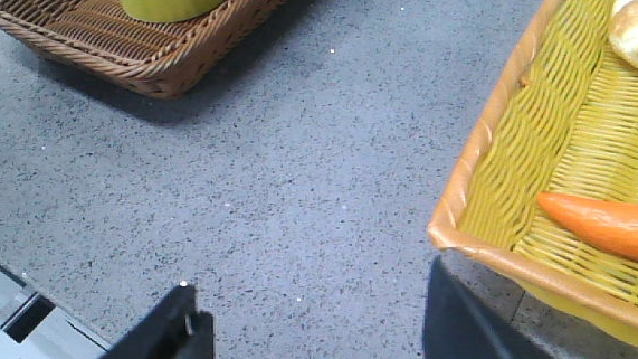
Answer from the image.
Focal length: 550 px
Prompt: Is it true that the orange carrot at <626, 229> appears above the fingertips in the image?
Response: yes

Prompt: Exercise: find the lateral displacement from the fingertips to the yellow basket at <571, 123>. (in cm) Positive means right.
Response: +17.7

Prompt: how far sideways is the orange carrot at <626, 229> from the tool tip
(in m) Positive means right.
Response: +0.166

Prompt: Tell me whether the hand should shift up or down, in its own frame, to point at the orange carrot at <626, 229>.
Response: down

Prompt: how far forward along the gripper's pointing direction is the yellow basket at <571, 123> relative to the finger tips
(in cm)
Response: 26.8

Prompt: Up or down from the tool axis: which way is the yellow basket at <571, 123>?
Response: down

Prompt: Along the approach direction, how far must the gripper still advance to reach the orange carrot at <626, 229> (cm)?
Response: 16.7

